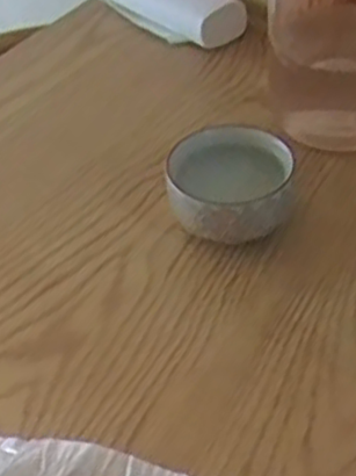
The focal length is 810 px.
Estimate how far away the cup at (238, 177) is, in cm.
52.9
